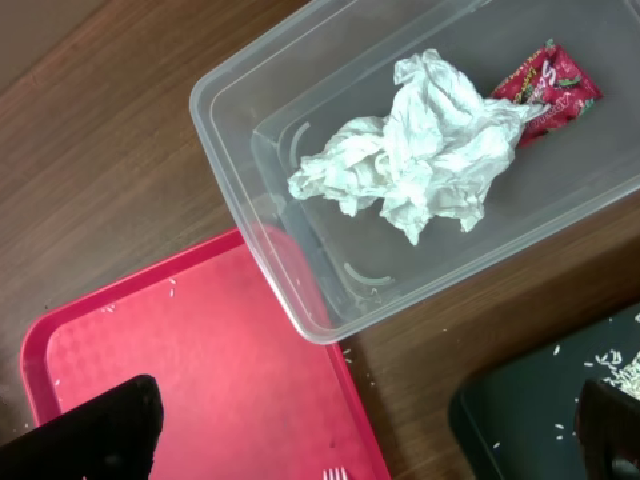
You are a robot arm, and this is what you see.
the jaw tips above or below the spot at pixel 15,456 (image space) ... above
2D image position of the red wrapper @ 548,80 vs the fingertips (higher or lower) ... higher
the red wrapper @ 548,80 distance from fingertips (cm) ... 28.9
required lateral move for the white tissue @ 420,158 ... right
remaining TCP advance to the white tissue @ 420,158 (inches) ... 9.0
